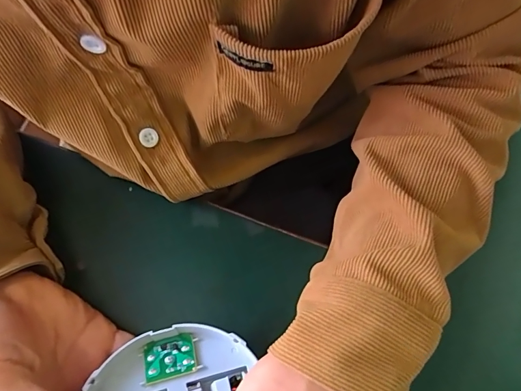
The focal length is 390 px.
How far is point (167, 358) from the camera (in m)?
0.228
